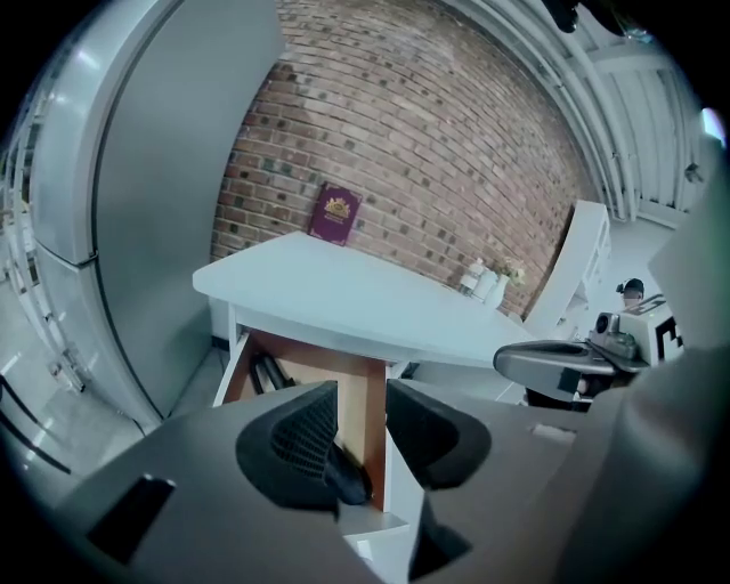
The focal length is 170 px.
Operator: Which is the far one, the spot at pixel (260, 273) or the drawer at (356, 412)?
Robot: The drawer at (356, 412)
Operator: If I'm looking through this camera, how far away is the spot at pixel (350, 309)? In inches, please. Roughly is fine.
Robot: 9 in
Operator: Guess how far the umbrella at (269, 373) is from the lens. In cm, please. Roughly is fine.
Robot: 30 cm
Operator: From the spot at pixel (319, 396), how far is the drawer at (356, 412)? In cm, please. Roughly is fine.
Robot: 33 cm
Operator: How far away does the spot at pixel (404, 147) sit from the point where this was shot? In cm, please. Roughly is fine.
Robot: 59 cm
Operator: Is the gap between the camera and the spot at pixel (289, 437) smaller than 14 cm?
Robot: Yes
